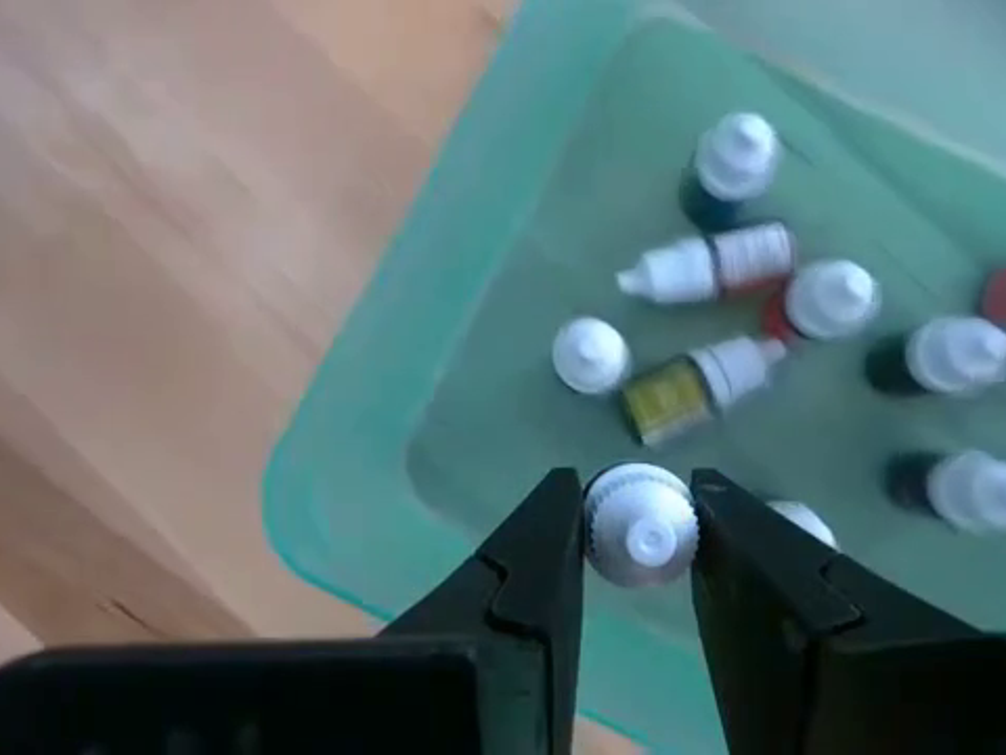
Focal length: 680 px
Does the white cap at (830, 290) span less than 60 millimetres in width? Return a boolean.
true

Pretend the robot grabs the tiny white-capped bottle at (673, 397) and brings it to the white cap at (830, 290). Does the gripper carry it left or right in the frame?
right

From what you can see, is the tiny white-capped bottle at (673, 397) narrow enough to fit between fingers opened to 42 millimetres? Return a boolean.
true

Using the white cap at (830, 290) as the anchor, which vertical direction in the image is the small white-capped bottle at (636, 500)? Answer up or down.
down

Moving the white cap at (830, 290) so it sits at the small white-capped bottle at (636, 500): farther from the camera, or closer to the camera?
closer

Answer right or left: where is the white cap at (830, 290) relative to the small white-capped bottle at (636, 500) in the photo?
right

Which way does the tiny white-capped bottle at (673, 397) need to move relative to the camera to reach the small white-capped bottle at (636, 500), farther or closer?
closer

